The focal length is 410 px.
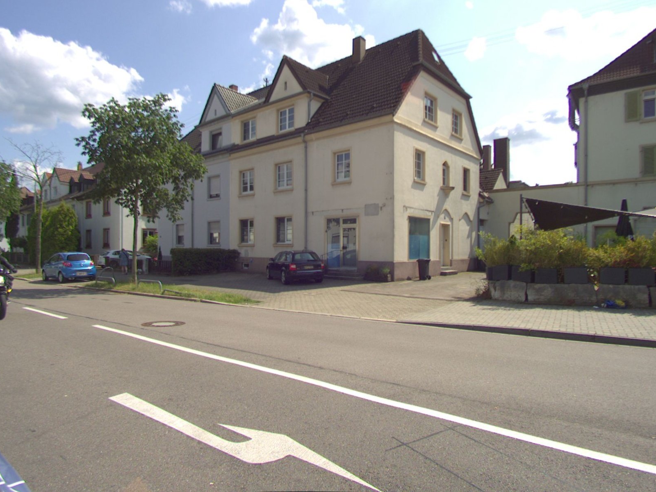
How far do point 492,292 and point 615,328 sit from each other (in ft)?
15.3

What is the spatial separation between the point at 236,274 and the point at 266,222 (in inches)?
135

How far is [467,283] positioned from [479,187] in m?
10.4

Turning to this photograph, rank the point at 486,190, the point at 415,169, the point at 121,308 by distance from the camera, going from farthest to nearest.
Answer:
the point at 486,190, the point at 415,169, the point at 121,308

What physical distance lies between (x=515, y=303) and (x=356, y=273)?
8672 millimetres

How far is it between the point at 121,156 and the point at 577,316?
602 inches

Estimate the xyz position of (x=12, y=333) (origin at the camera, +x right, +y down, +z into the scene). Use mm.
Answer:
(-5731, 1551, 7149)

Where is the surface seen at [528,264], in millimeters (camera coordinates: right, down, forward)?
(5395, 488, 11357)

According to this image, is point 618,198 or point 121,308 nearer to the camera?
point 121,308

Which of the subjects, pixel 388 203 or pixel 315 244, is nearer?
pixel 388 203

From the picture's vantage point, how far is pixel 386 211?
18.4 m

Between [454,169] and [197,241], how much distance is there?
56.7 ft

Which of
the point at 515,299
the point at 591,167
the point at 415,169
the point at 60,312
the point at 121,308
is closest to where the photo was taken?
the point at 60,312

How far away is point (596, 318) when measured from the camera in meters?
8.87

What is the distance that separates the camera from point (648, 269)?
10267 mm

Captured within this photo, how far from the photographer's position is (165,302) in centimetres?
1243

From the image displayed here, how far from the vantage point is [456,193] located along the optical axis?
77.0 feet

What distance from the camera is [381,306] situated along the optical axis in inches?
455

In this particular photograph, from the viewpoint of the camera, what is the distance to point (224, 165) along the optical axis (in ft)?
85.4

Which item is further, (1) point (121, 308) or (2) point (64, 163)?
(2) point (64, 163)

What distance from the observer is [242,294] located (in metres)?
14.3

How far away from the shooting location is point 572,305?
10800 mm

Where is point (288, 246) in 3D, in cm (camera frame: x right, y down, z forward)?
(-221, 2, 2225)
